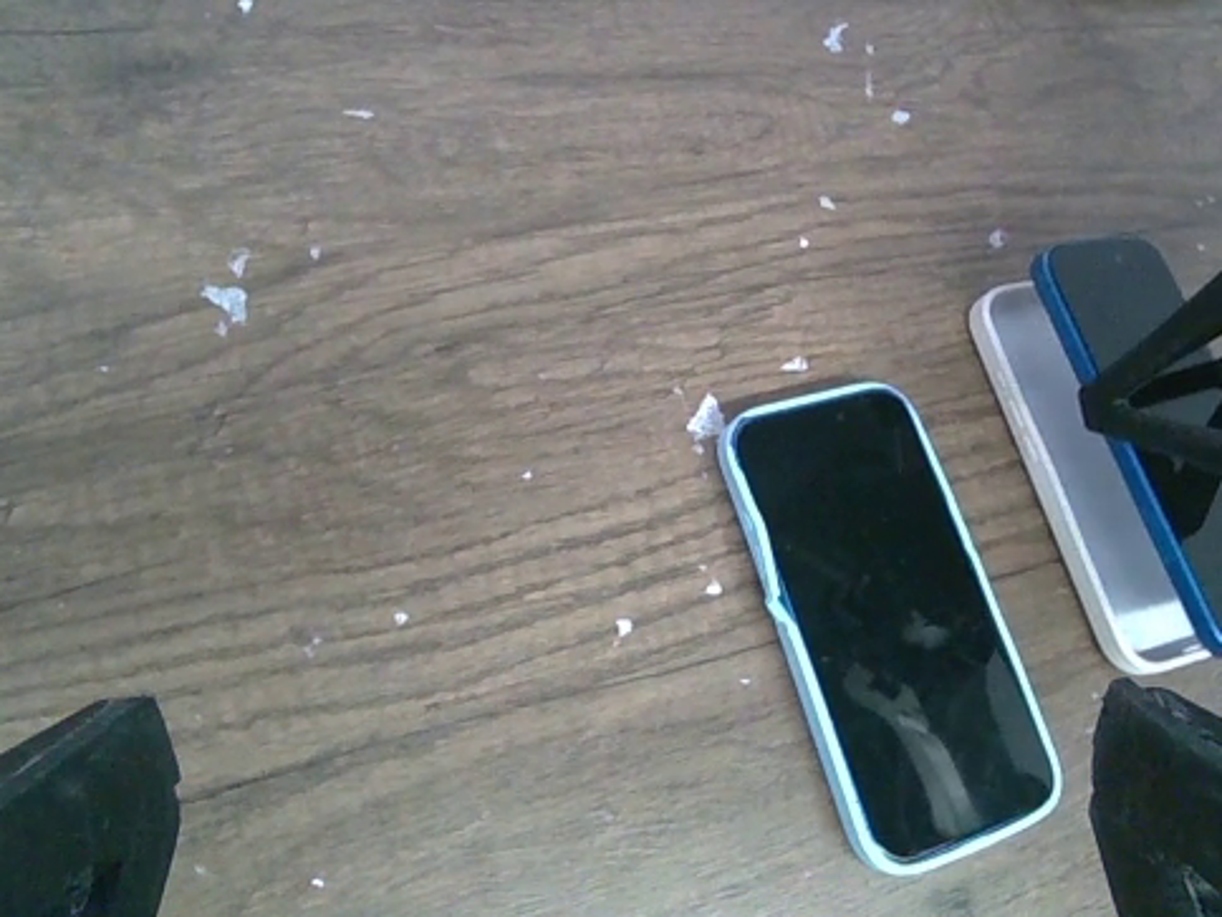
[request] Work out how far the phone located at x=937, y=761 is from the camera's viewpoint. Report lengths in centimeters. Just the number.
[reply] 30.9
